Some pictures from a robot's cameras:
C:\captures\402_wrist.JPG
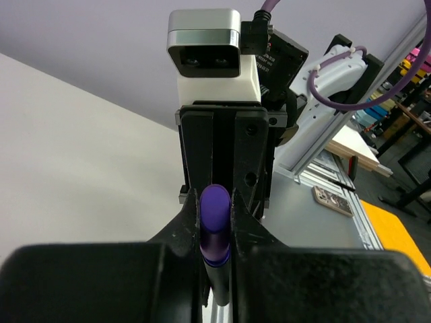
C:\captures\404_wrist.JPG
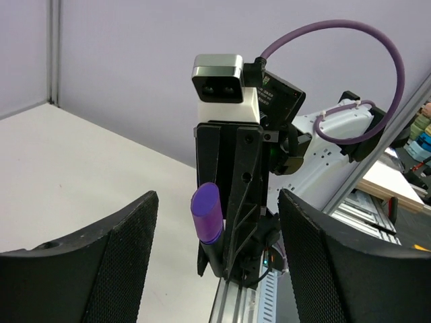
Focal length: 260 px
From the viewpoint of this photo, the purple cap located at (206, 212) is 15.9 centimetres away.
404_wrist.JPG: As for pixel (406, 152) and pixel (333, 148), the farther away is pixel (406, 152).
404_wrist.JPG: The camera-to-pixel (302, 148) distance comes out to 36.7 centimetres.
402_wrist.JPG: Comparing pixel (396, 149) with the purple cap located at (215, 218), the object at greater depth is pixel (396, 149).
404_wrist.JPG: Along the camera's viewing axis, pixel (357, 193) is 110.0 centimetres out.
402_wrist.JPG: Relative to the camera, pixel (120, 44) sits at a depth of 69.8 centimetres.
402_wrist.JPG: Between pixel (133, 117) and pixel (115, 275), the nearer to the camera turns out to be pixel (115, 275).
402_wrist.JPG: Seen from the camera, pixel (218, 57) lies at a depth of 15.4 centimetres.
